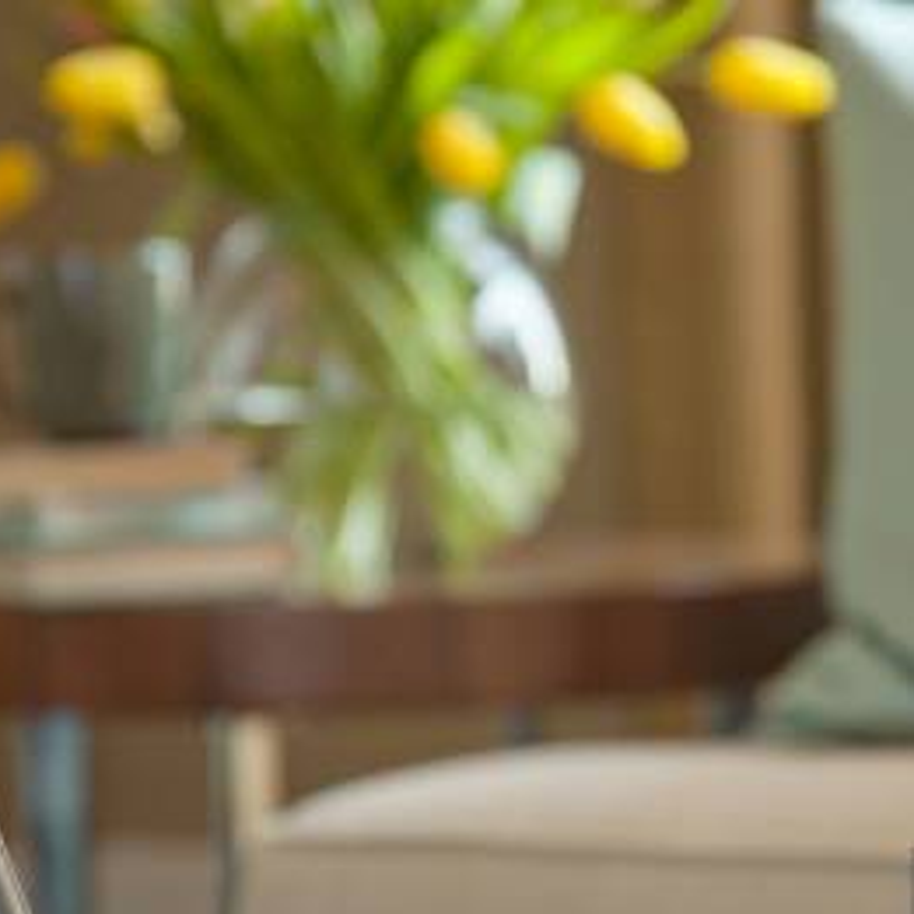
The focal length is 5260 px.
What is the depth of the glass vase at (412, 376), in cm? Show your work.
Edge pixels: (446, 202), (446, 566)
Actual span: about 25.5 cm
Span in pixels = 566 - 202 = 364 px
Depth = focal length * actual span / span in pixels = 5260 * 25.5 / 364 = 368.5 cm
